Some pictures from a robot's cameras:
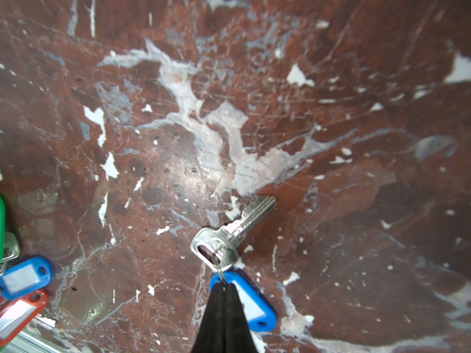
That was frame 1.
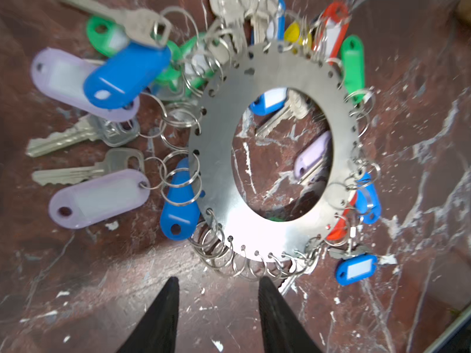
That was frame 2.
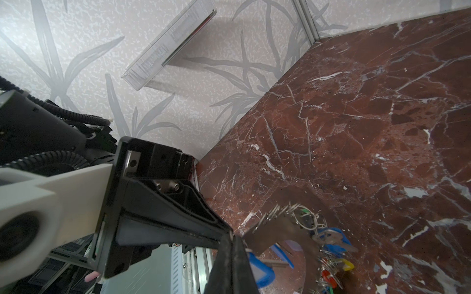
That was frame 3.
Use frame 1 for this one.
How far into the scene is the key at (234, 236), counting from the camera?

~4 in

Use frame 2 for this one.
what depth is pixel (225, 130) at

~5 in

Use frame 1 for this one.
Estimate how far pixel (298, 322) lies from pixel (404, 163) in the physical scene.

~4 in

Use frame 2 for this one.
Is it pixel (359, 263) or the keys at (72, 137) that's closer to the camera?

The keys at (72, 137)

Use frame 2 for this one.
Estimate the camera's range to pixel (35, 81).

~3 in

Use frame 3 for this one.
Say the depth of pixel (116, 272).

~5 in

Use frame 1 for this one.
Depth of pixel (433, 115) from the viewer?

~3 in

